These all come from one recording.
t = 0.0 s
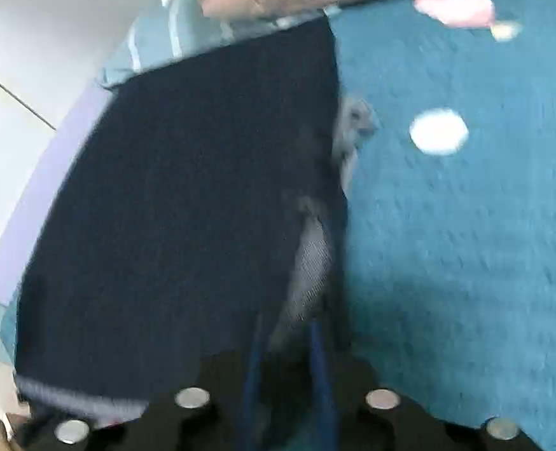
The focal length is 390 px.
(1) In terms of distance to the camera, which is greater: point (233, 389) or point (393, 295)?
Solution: point (393, 295)
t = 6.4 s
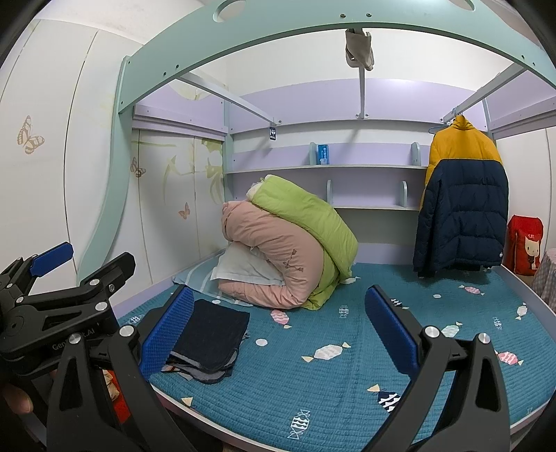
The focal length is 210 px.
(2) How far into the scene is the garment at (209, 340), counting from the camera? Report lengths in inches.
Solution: about 23 in
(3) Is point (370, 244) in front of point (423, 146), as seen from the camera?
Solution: no
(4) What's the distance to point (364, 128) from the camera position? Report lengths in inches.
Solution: about 46 in
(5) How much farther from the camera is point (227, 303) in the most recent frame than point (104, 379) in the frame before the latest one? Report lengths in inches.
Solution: 29 in
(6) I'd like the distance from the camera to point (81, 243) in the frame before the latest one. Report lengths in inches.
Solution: about 11 in
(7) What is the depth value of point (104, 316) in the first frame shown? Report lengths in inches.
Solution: about 9 in
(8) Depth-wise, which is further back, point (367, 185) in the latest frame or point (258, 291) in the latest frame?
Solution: point (367, 185) in the latest frame
